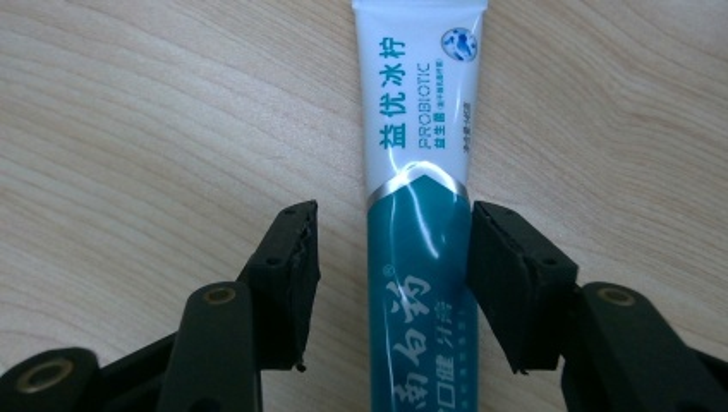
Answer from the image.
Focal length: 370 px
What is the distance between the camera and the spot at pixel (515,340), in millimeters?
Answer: 72 mm
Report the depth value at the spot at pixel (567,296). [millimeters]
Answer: 67 mm
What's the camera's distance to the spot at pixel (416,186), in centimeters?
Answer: 11.2 cm
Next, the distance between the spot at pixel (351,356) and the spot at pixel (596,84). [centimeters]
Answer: 13.1 cm
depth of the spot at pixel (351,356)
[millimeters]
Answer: 128 mm
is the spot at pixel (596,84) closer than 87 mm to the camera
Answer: no
